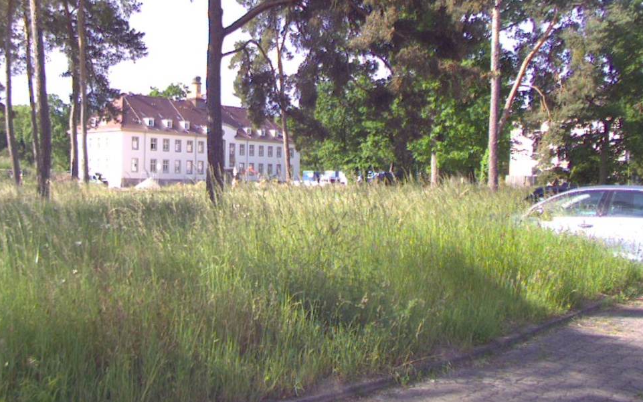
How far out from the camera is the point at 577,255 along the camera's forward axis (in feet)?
30.4

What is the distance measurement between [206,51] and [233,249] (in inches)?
470

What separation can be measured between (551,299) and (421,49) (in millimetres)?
6761

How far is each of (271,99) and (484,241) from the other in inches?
372

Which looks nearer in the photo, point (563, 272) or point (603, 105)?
point (563, 272)

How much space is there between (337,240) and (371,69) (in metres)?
11.2

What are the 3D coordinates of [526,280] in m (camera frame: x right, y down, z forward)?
(2.15, 0.82, 7.65)

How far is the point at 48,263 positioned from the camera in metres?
4.92

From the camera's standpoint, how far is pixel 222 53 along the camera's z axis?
648 inches

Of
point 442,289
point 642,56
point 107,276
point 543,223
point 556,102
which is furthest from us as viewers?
point 642,56

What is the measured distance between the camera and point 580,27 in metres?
59.9

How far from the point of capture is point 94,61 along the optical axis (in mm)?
48284

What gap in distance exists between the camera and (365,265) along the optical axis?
5.98 metres

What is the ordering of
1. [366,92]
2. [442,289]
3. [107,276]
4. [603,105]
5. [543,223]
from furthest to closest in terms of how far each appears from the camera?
[603,105] → [366,92] → [543,223] → [442,289] → [107,276]

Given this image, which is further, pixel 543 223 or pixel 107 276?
pixel 543 223

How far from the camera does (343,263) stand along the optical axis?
5883mm

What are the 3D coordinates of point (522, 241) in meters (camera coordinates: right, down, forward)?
(2.24, 0.45, 8.10)

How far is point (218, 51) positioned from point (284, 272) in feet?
40.2

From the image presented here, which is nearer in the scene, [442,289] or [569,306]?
[442,289]

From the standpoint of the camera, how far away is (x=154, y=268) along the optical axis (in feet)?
17.0

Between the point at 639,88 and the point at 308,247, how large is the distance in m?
72.7

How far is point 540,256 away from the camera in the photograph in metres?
8.30

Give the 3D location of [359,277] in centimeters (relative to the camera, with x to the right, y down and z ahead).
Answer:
(27, 56, 519)
